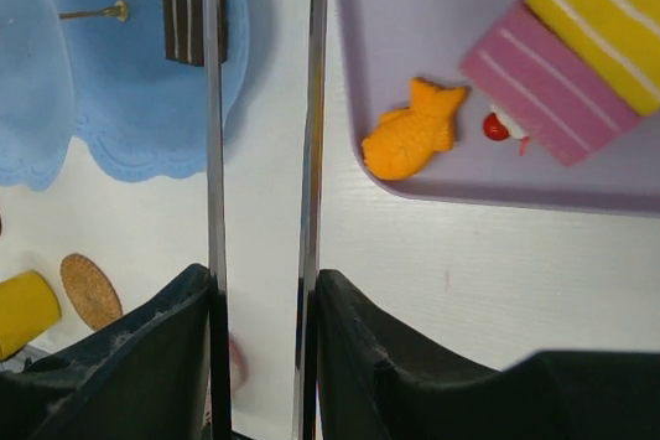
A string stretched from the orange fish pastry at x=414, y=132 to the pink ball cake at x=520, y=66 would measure 6 centimetres.
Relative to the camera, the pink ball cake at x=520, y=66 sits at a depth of 19 centimetres.
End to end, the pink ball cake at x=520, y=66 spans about 6 centimetres.
